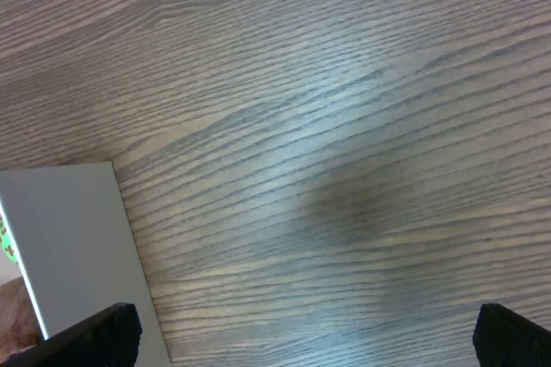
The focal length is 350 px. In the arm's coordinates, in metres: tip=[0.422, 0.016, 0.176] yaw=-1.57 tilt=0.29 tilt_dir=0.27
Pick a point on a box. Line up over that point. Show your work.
Box: pixel (57, 203)
Going straight down, the gripper lands at: (322, 205)
Error right in the image ≈ -0.168 m
Error up in the image ≈ 0.010 m
Image right, in the arm's axes = (cos(yaw), sin(yaw)) = (cos(-1.57), sin(-1.57)) = (0.001, -1.000)
Image up, in the arm's axes = (-sin(yaw), cos(yaw)) = (1.000, 0.001)
Move = error right × image right + error up × image up = -0.168 × (0.001, -1.000) + 0.010 × (1.000, 0.001) = (0.010, 0.168) m
Target = tip + move = (0.422, 0.016) + (0.010, 0.168) = (0.432, 0.184) m
Length of the move = √(0.010² + 0.168²) = 0.168 m
Lined up before moving (within 0.02 m)? 0.168 ≥ 0.02, so no
